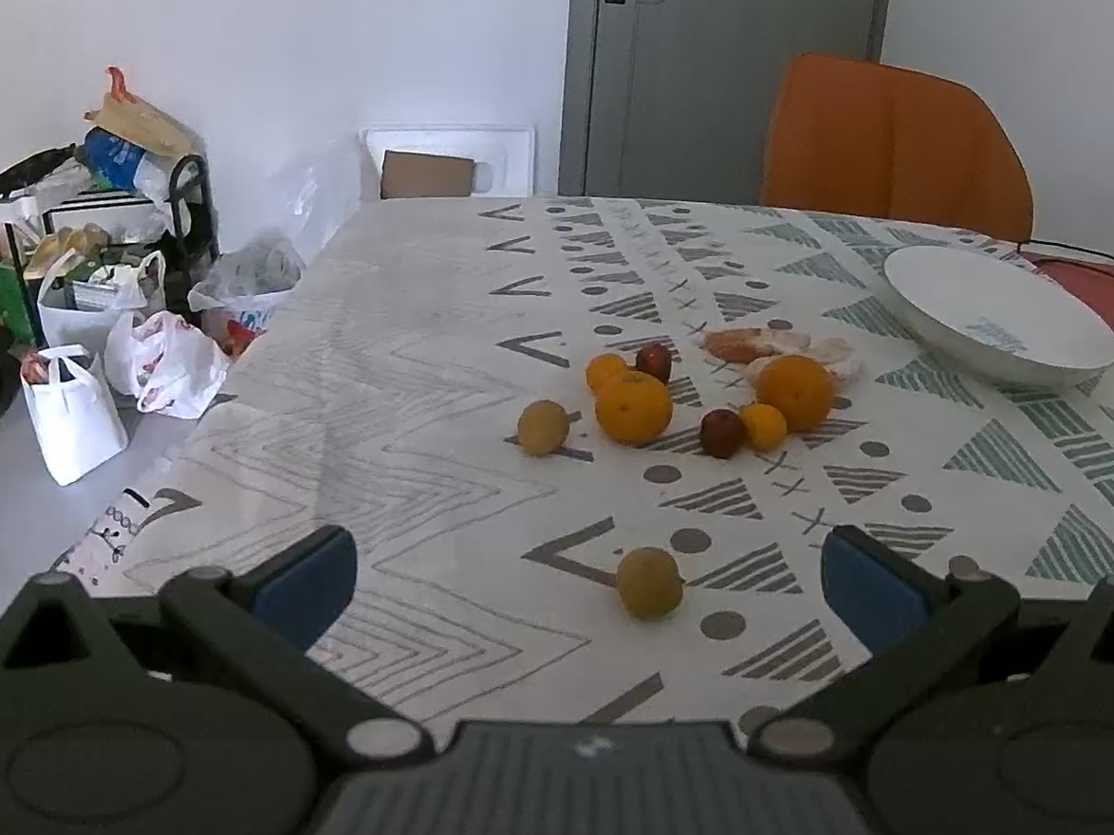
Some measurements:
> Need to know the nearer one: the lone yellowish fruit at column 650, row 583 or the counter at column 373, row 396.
lone yellowish fruit
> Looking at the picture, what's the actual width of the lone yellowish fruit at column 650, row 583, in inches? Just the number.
1.0
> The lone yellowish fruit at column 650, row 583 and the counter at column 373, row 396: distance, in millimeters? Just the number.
200
